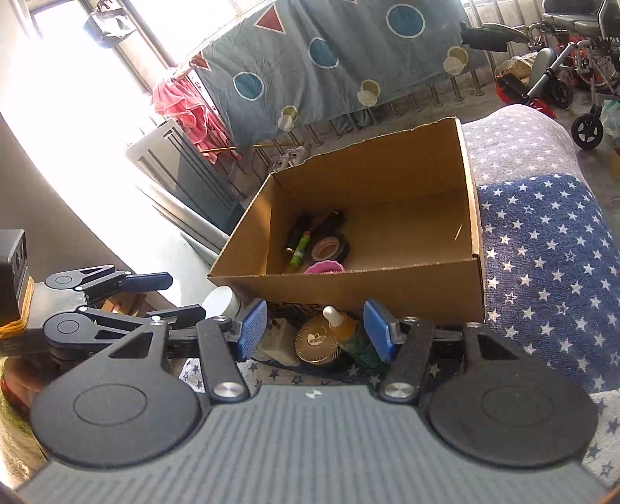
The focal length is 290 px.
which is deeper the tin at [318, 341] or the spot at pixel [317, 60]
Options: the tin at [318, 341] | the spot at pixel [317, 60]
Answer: the spot at pixel [317, 60]
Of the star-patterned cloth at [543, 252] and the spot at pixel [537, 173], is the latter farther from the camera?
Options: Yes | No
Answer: Yes
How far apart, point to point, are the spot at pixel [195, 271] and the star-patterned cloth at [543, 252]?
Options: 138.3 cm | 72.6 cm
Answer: 138.3 cm
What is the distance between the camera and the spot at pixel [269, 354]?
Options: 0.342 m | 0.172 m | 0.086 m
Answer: 0.342 m
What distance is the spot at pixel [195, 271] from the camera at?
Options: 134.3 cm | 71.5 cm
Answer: 134.3 cm
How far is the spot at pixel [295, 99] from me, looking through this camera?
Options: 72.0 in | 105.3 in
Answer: 72.0 in
